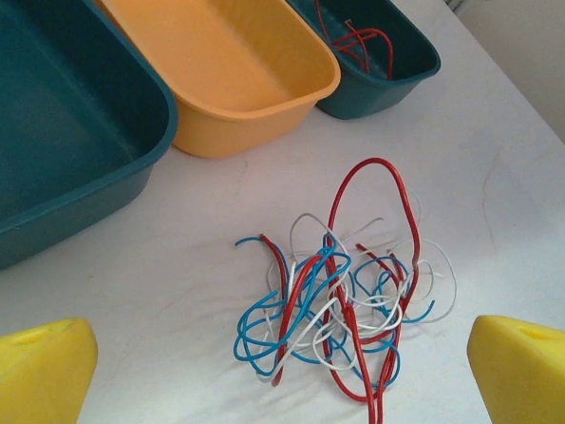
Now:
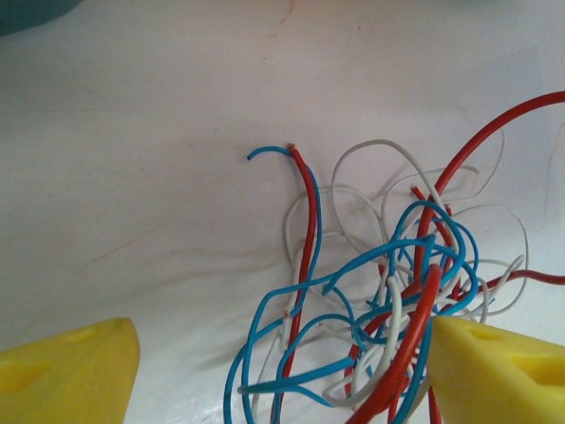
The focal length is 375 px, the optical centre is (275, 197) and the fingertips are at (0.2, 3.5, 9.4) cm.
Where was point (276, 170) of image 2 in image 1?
[255, 249]
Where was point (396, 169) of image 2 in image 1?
[340, 235]
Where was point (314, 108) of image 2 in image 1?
[272, 212]
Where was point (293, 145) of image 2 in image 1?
[262, 234]
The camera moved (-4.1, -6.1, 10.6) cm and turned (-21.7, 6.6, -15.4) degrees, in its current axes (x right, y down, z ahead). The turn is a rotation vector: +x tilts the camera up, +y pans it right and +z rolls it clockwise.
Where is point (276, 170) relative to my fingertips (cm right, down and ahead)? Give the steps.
Same point in image 1: (255, 249)
Lens distortion: small
With the camera's turn undone = (255, 249) rotated by (21.7, -6.6, 15.4) degrees = (216, 93)
Disparity in y = 93 - 170 = -77 px
Pixels from centre = 93 - 197 = -104 px
Depth = (focal length * move down - pixels from centre * move ahead) / disparity = (375 * (-6.1) - (-104) * 10.6) / (-77) = (-2287.5 - (-1102.4)) / (-77) = -1185.1 / (-77) = 15.4 cm
Right of the camera = (x - centre x) * depth / focal length = (276 - 275) * 15.4 / 375 = 0.0 cm
Down from the camera = (y - centre y) * depth / focal length = (170 - 197) * 15.4 / 375 = -1.1 cm
Offset = (right, down, depth) - fingertips = (0.0, -1.1, 15.4) - (0.2, 3.5, 9.4) = (-0.2, -4.6, 6.0) cm
Between the fingers? no
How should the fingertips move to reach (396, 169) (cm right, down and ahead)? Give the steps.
Same point in image 1: (340, 235)
Lens distortion: small
With the camera's turn undone = (340, 235) rotated by (21.7, -6.6, 15.4) degrees = (304, 103)
Disparity in x = 304 - 396 = -92 px
Pixels from centre = 304 - 275 = 29 px
Depth = (focal length * move right - pixels from centre * move ahead) / disparity = (375 * (-4.1) - 29 * 10.6) / (-92) = (-1537.5 - 307.4) / (-92) = -1844.9 / (-92) = 20.1 cm
Right of the camera = (x - centre x) * depth / focal length = (396 - 275) * 20.1 / 375 = 6.5 cm
Down from the camera = (y - centre y) * depth / focal length = (169 - 197) * 20.1 / 375 = -1.5 cm
Offset = (right, down, depth) - fingertips = (6.5, -1.5, 20.1) - (0.2, 3.5, 9.4) = (6.3, -5.0, 10.7) cm
Between the fingers? no
